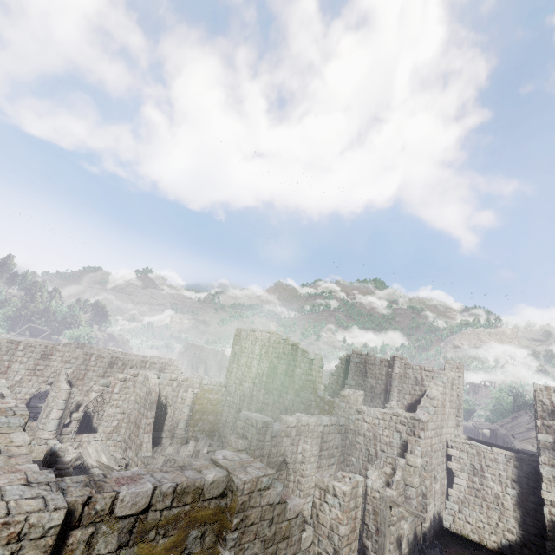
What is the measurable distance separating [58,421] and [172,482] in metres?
19.2

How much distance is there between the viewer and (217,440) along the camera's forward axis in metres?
28.3

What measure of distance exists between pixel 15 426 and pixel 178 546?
4784mm

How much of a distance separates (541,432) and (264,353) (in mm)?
20730

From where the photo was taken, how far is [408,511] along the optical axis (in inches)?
372

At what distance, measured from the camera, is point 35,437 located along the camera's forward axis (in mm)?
18188

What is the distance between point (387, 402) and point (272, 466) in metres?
17.4

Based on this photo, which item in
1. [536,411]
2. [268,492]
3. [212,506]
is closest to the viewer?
[212,506]

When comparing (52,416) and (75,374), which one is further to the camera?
(75,374)

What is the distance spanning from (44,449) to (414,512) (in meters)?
21.9

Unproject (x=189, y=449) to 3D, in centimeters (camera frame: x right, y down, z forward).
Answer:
(-645, 1262, 2034)

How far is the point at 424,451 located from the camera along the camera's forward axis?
17.1m

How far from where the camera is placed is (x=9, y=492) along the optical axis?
4.16 meters

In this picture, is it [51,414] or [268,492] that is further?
[51,414]

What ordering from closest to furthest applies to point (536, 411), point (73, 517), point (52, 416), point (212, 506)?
1. point (73, 517)
2. point (212, 506)
3. point (536, 411)
4. point (52, 416)

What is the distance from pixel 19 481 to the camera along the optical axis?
176 inches

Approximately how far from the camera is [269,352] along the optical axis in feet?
90.8

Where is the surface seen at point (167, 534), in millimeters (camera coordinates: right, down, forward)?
(-2150, 5038, 5438)

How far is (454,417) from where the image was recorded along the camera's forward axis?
23.5 meters

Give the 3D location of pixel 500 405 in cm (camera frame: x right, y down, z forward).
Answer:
(4293, 2459, 5334)

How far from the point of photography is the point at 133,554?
499cm

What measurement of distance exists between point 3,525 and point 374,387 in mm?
30354

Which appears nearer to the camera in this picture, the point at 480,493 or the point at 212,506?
the point at 212,506
